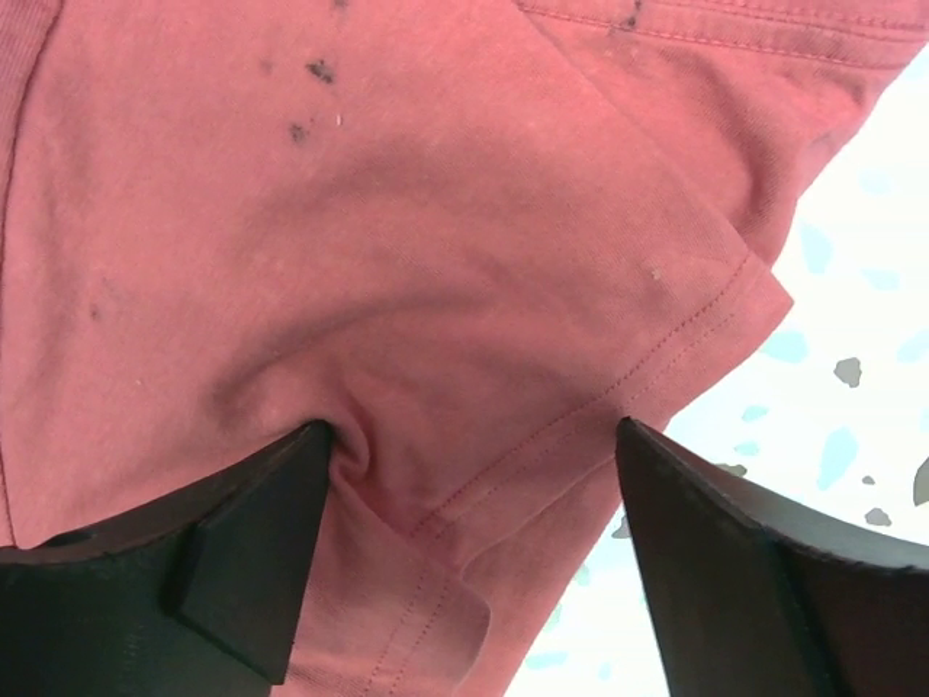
What distance along the pointing axis separates the jaws from the cloth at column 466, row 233? Give it in meters.
Along the gripper's pointing direction, the cloth lies ahead of the fingertips by 0.022m.
Are the gripper and the cloth aligned to within 0.02m? Reply YES or NO.
NO
